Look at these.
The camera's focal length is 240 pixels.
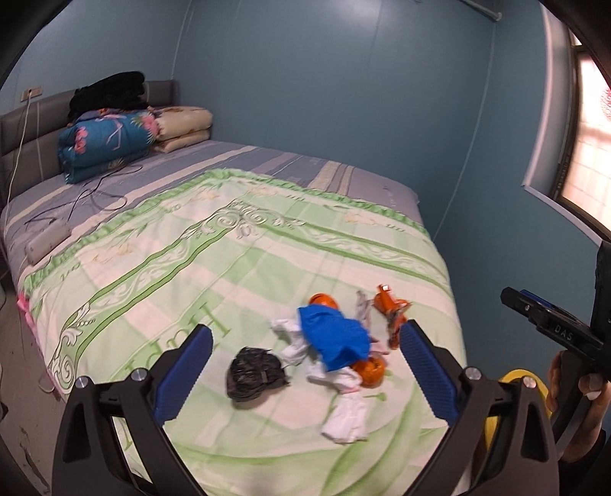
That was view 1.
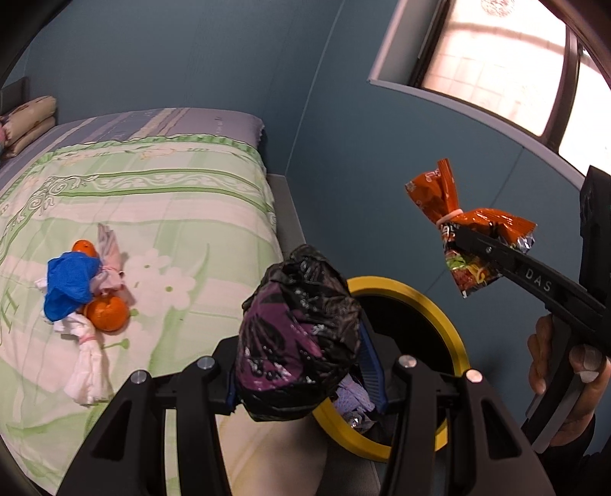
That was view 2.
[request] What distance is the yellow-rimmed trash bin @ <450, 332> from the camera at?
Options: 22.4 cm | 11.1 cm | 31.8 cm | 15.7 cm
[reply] 31.8 cm
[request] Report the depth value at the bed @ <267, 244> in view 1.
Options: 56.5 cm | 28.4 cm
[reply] 56.5 cm
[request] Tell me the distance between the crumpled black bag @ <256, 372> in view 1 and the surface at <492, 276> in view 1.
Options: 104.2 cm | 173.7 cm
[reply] 104.2 cm
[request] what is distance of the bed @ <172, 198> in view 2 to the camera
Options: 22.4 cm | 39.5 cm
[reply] 39.5 cm
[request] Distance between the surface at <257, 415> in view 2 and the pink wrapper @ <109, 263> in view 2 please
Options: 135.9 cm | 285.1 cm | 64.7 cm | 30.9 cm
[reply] 30.9 cm
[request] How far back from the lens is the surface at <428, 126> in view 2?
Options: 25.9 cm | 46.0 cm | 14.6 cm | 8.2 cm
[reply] 46.0 cm
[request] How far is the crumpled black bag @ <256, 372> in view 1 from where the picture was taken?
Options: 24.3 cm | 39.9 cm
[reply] 24.3 cm
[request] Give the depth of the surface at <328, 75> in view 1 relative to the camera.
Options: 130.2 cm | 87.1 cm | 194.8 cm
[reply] 130.2 cm
